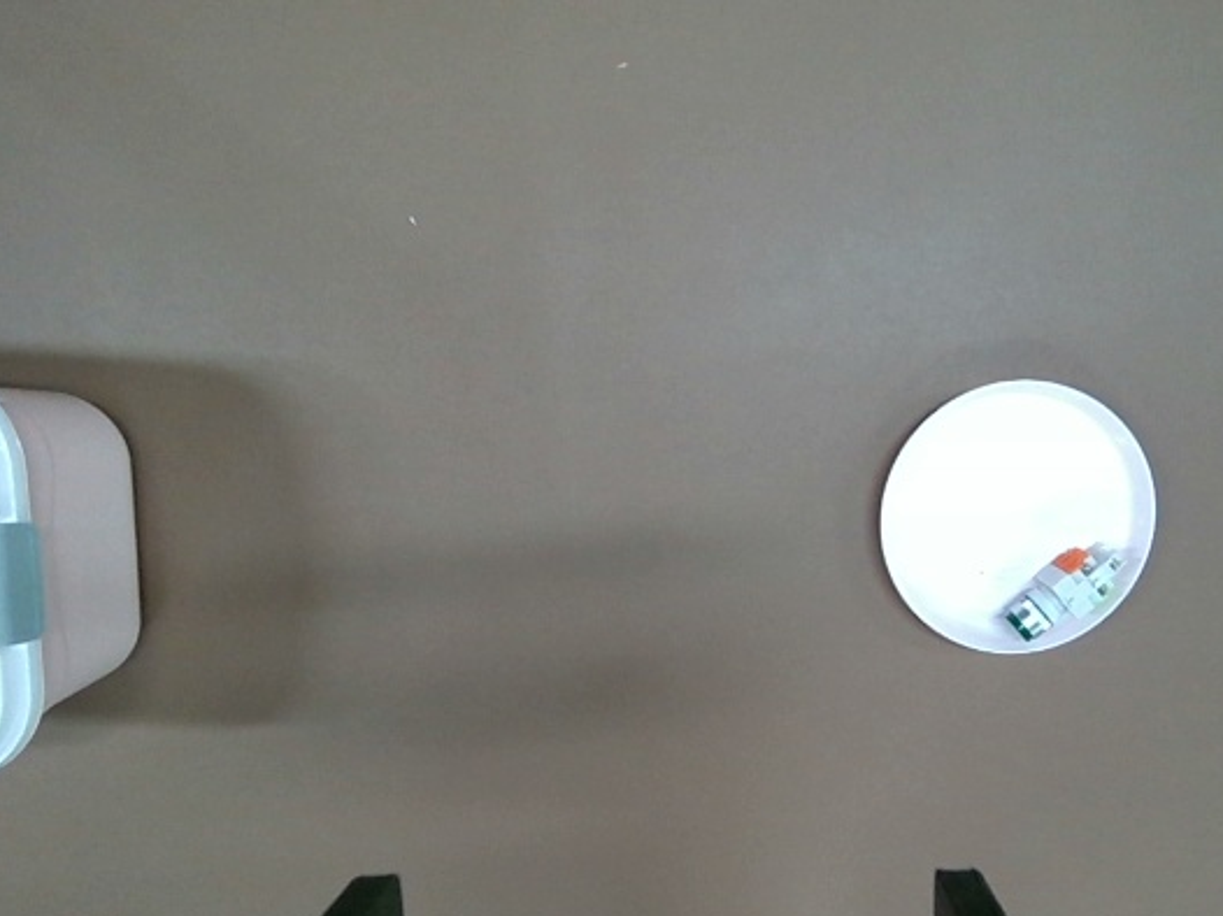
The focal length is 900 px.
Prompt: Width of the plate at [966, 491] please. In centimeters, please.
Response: approximately 19 cm

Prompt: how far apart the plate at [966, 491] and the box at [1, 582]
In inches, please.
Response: approximately 22 in

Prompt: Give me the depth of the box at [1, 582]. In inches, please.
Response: approximately 18 in

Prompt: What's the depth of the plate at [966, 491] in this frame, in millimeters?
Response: approximately 611 mm

